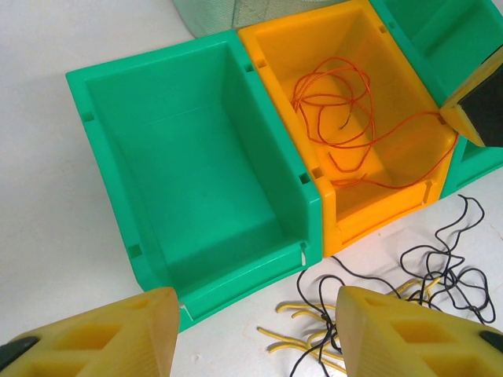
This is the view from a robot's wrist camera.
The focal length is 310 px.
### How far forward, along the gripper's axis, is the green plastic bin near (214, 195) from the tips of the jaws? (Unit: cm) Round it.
17 cm

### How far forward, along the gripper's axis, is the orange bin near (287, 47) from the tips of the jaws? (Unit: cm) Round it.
22 cm

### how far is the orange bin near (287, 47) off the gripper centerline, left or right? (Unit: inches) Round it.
1 in to the right

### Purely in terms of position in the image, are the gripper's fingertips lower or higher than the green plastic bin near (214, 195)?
lower

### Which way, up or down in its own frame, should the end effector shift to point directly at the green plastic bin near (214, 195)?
down

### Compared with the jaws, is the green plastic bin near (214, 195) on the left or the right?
left

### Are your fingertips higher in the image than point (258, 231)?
no

